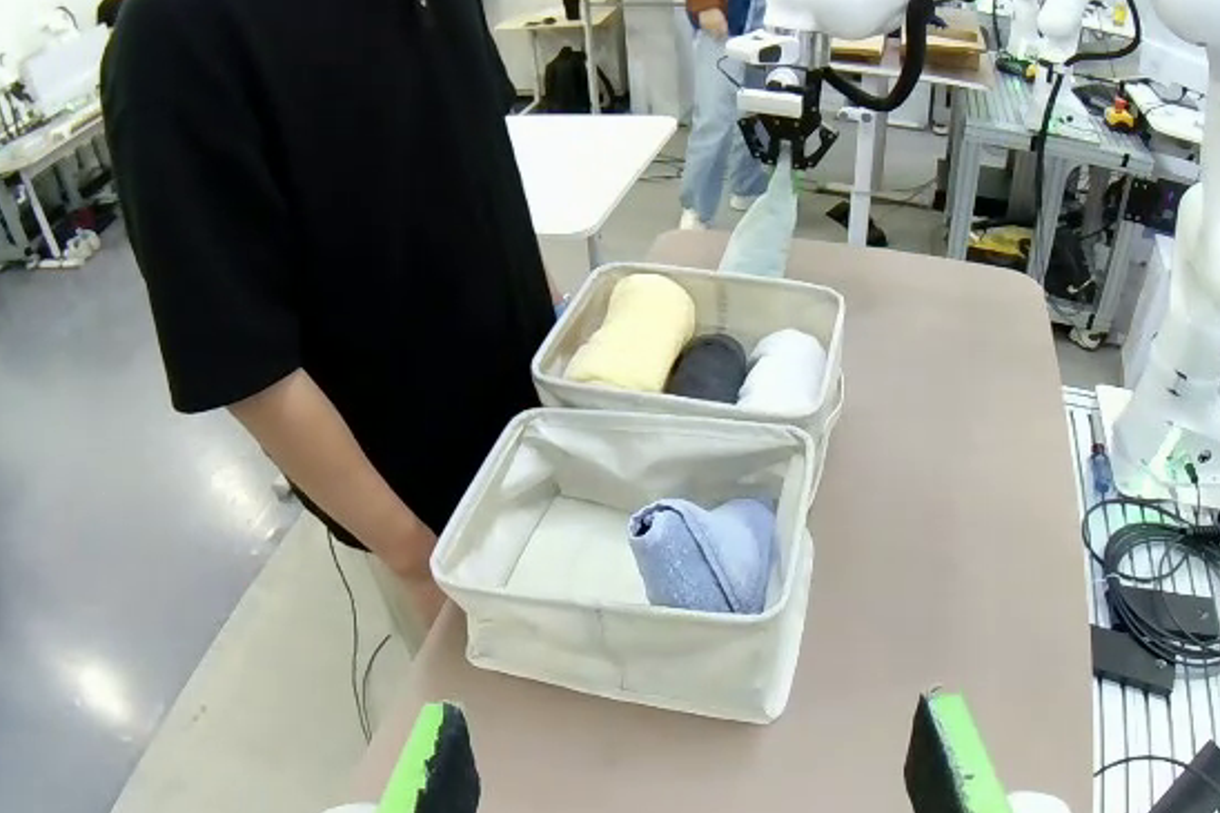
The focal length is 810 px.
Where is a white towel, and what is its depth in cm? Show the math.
Location: (782, 370)
Opposite edges: (754, 365), (822, 385)
Apparent size = sqrt((822 - 754)^2 + (385 - 365)^2) = 71 px
Actual size ≈ 7.3 cm
Distance = focal length * actual size / apparent size = 810 * 7.3 / 71 = 83.3 cm
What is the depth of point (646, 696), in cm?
64.3
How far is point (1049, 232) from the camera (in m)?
2.061
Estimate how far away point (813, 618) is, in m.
0.708
